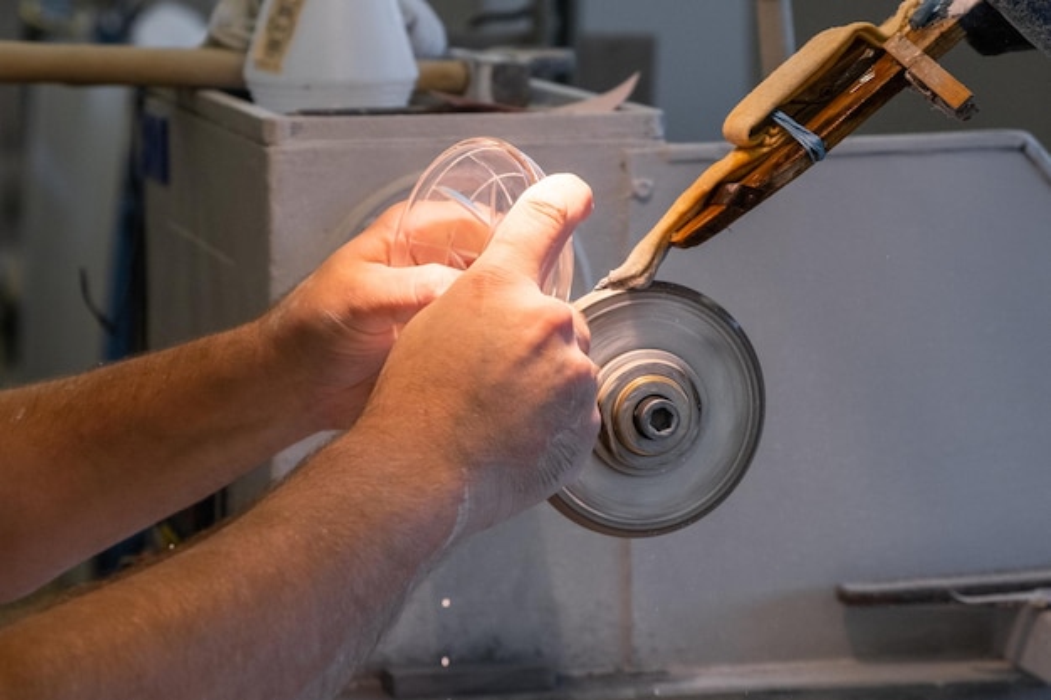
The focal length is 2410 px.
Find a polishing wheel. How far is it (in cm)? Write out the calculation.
Position in the image: (665, 410)
Edges: (642, 534), (685, 289)
Span in the image = √((685 − 642)² + (534 − 289)²) = 249 px
Physical span ≈ 12.0 cm
Distance = focal length × physical span / span in the image = 2410 × 12.0 / 249 = 116.1 cm
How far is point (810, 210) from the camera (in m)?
1.444
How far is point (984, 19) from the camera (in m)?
1.055
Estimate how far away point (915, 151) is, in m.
1.448
